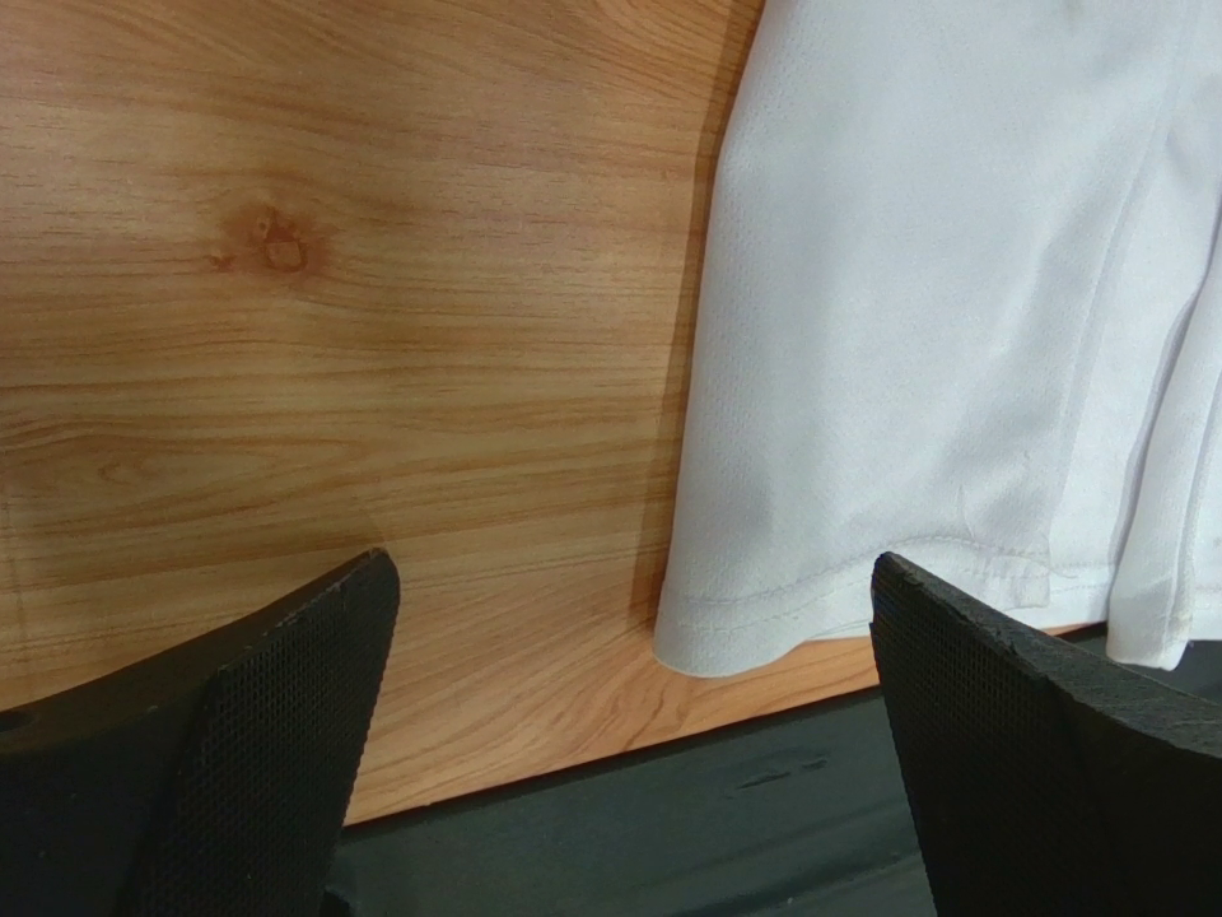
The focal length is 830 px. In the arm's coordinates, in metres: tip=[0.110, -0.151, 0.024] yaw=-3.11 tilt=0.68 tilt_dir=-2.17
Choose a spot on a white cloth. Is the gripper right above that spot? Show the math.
White cloth: at (1073, 201)
Spot straight below the gripper: (584, 525)
Gap right in the picture ≈ 0.126 m
Gap up in the picture ≈ 0.062 m
Picture right, in the arm's axes = (cos(yaw), sin(yaw)) = (cos(-3.11), sin(-3.11)) = (-1.000, -0.032)
Picture up, in the arm's axes = (-sin(yaw), cos(yaw)) = (0.032, -1.000)
Move = gap right · picture right + gap up · picture up = 0.126 · (-1.000, -0.032) + 0.062 · (0.032, -1.000) = (-0.124, -0.066) m
Target = tip + move = (0.110, -0.151) + (-0.124, -0.066) = (-0.014, -0.217) m
Length of the move = √((-0.124)² + (-0.066)²) = 0.140 m
Lined up (within 0.02 m)? 0.140 ≥ 0.02, so no
